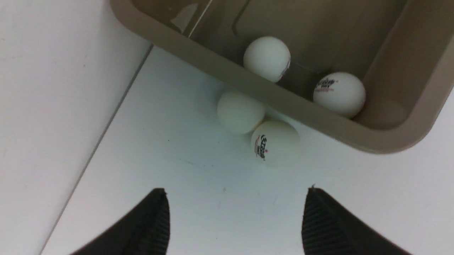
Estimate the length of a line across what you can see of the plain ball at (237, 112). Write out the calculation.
True span: about 3.8 cm
Edge pixels: (217, 103), (259, 123)
Span in the image = sqrt((259 - 217)^2 + (123 - 103)^2) = 47 px
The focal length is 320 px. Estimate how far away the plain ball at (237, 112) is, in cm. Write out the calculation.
Distance from the camera = focal length * true span / span in the image = 320 * 3.8 / 47 = 25.9 cm
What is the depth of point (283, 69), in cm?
26.6
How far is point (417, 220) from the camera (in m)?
0.258
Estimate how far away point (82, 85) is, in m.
0.255
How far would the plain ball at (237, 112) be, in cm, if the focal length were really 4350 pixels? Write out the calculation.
Distance from the camera = focal length * true span / span in the image = 4350 * 3.8 / 47 = 351.7 cm
